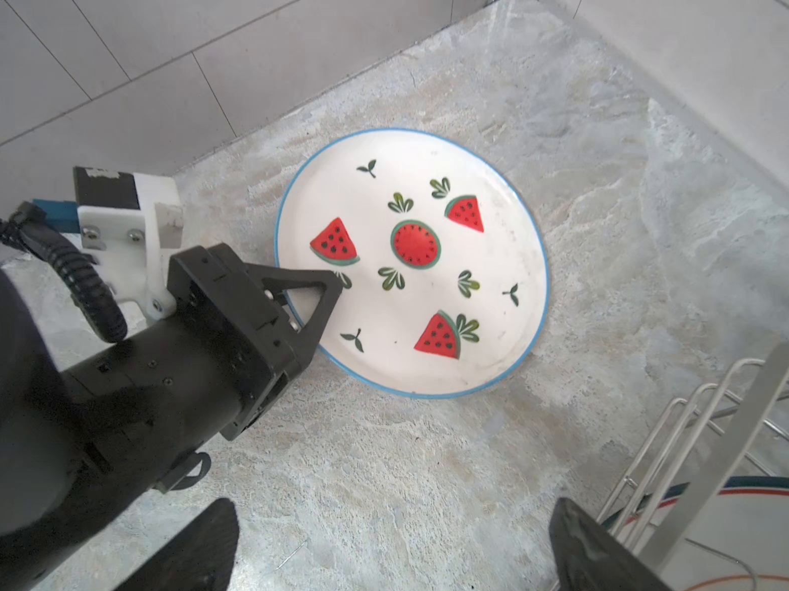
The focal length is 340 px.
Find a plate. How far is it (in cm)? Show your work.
Position in the image: (400, 212)
Endpoints: (349, 136), (482, 387)
Size in the image = √((482 − 349)² + (387 − 136)²) = 284 px
Actual size ≈ 21.0 cm
Depth = focal length × actual size ÷ size in the image = 340 × 21.0 ÷ 284 = 25.1 cm
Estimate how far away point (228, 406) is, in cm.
15.8
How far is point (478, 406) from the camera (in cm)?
24.7
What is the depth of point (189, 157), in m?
0.389
